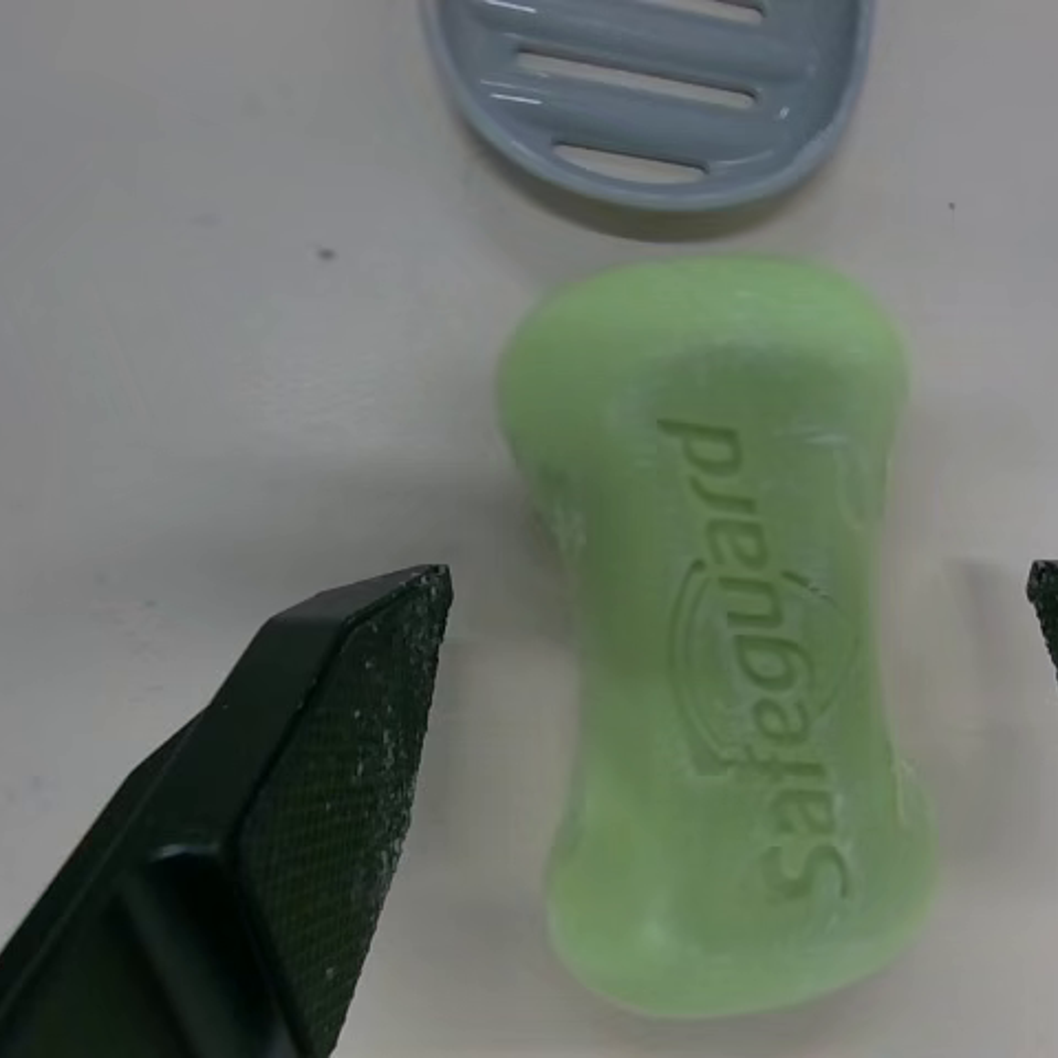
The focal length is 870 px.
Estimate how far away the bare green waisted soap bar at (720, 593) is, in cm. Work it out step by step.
Actual size ≈ 8.0 cm
Opposite edges: (689, 261), (760, 1011)
Size in the image = √((760 - 689)² + (1011 - 261)²) = 753 px
Distance = focal length · actual size / size in the image = 870 · 8.0 / 753 = 9.2 cm
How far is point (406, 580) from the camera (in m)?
0.088
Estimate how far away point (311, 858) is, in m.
0.064
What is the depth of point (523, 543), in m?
0.106
